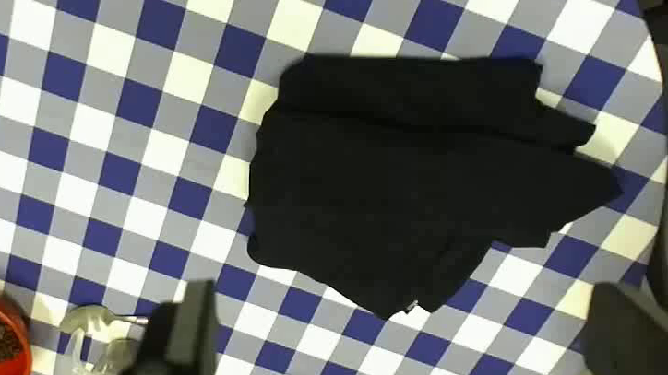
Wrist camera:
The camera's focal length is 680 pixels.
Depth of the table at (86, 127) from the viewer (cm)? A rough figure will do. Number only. 73
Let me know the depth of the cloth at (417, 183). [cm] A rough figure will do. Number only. 70
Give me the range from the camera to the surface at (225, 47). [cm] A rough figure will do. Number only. 68
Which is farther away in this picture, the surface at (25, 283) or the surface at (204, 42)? surface at (25, 283)
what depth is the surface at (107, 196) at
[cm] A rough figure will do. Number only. 76
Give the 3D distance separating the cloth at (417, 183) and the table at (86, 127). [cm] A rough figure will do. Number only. 36
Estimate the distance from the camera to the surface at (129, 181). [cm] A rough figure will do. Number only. 75
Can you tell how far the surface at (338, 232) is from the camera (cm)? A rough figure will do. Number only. 74
